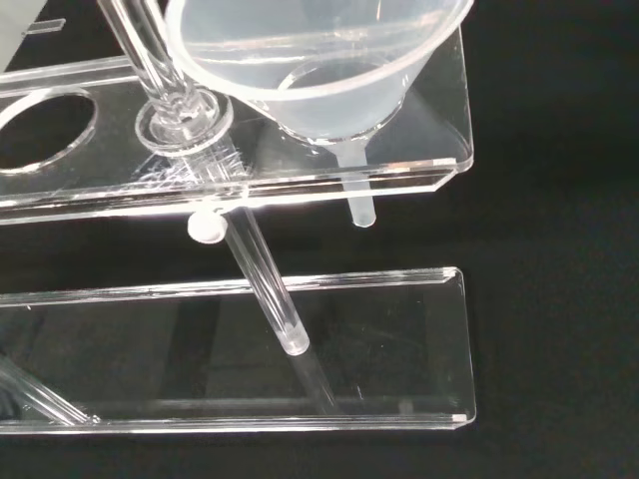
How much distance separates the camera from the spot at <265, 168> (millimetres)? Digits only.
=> 197
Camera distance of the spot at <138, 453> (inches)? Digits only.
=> 13.5
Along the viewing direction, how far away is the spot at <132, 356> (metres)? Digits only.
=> 0.379
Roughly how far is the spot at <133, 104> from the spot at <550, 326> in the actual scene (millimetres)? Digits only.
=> 249
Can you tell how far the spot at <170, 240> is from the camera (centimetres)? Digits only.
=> 43.3
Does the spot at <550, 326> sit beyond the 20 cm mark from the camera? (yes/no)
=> yes
